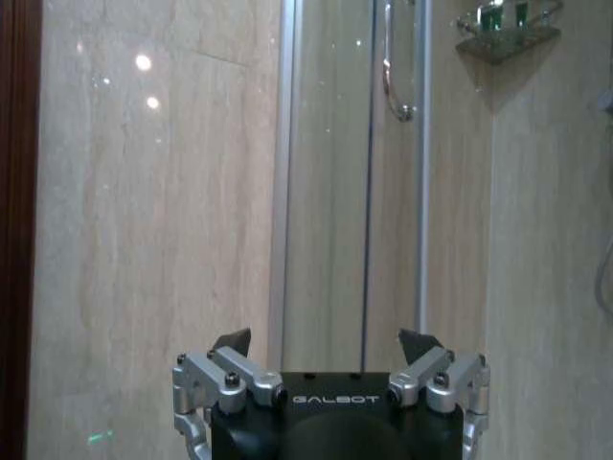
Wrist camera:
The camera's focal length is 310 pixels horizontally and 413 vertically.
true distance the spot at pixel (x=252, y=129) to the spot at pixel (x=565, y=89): 99 centimeters.
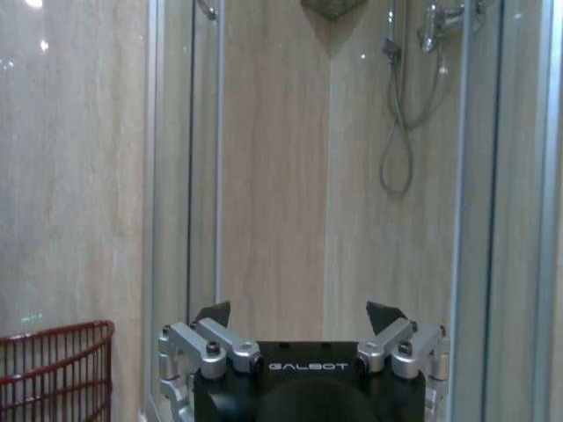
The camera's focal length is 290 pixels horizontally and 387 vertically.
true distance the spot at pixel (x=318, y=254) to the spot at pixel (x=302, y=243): 11 centimeters.
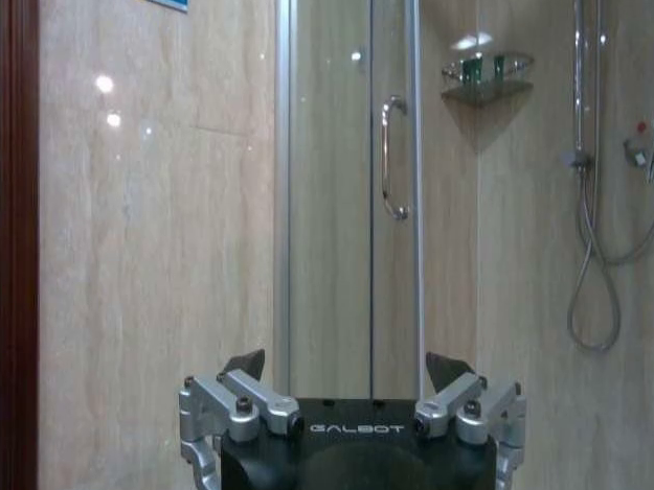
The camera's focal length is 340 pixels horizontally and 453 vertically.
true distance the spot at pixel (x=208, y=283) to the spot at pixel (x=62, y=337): 30 centimeters.
